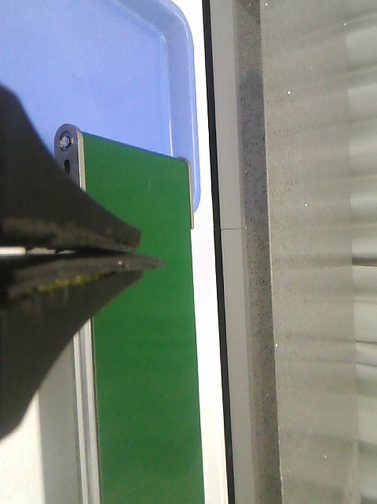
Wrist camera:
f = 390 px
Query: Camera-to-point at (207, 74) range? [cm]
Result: Its depth is about 59.2 centimetres.
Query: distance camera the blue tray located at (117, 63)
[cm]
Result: Roughly 42.6 centimetres from the viewpoint.
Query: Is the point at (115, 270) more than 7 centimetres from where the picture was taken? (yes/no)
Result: Yes.
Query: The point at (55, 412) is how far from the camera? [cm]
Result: Looks like 36.3 centimetres.
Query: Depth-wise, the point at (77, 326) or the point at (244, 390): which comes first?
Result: Closer: the point at (77, 326)
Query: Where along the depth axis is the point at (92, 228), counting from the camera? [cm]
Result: Depth: 8.3 centimetres.
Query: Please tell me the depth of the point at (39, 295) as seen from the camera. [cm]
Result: The point at (39, 295) sits about 6.2 centimetres away.
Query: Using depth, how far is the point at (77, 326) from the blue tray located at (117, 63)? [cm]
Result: roughly 41.9 centimetres
